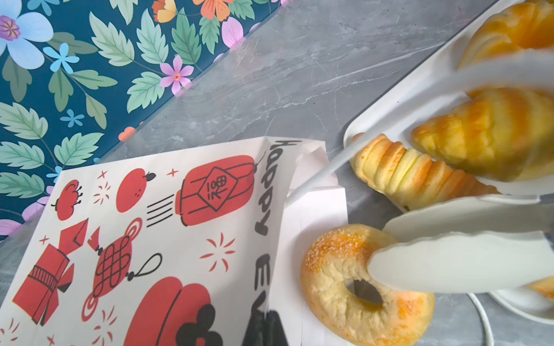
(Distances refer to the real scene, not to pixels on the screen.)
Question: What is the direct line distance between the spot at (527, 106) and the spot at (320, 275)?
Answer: Approx. 19.9cm.

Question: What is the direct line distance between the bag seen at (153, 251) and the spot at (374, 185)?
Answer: Approx. 19.2cm.

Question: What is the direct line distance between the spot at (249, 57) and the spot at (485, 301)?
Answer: Approx. 40.4cm.

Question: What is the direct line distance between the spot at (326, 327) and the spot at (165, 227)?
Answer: Approx. 15.6cm.

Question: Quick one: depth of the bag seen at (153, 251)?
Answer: Approx. 16.4cm.

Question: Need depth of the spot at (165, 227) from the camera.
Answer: Approx. 17.1cm.

